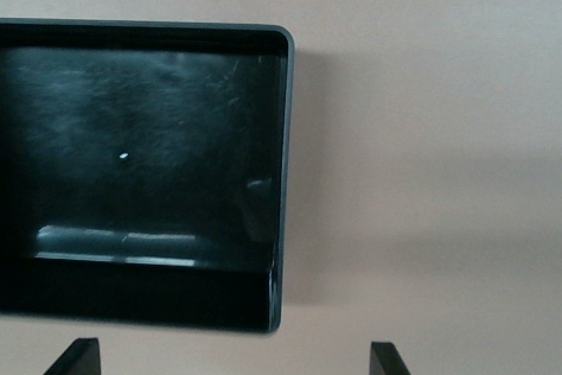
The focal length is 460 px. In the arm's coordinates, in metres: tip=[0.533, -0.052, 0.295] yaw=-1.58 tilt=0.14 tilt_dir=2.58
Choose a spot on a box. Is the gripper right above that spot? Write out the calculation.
Box: at (125, 172)
Spot straight below the gripper: (276, 182)
Offset right in the picture ≈ -0.146 m
Offset up in the picture ≈ 0.008 m
Picture right, in the arm's axes = (cos(yaw), sin(yaw)) = (cos(-1.58), sin(-1.58)) = (-0.009, -1.000)
Picture up, in the arm's axes = (-sin(yaw), cos(yaw)) = (1.000, -0.009)
Move = offset right × picture right + offset up × picture up = -0.146 × (-0.009, -1.000) + 0.008 × (1.000, -0.009) = (0.009, 0.146) m
Goal = tip + move = (0.533, -0.052) + (0.009, 0.146) = (0.542, 0.094) m
Distance to move = √(0.009² + 0.146²) = 0.146 m
Lined up (within 0.02 m)? 0.146 ≥ 0.02, so no
